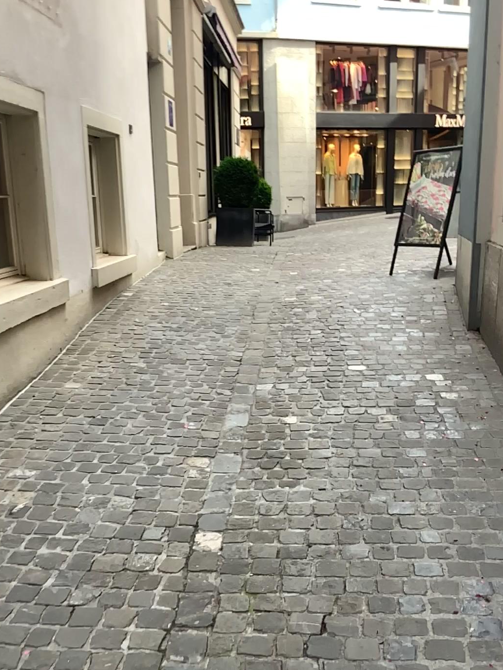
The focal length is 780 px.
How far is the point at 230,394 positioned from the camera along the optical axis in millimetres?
4293

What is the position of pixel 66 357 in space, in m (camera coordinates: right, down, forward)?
(-1.18, 0.15, 4.95)

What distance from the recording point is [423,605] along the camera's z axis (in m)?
2.36

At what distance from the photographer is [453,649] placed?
84.8 inches

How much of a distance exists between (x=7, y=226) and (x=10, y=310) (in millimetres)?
744

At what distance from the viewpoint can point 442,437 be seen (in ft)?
11.7

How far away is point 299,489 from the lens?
3.16 metres

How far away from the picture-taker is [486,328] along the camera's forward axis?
16.2ft

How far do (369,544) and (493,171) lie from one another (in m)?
2.95

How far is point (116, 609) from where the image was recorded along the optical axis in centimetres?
243

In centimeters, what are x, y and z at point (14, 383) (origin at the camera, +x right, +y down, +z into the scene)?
(-130, 27, 428)

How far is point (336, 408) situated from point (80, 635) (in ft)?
6.62

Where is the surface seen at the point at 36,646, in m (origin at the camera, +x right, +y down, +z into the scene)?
(-0.63, 0.91, 2.26)

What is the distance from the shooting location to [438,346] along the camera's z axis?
4.94 metres

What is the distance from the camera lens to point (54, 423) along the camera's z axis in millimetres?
3898

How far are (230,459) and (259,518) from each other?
0.55 m
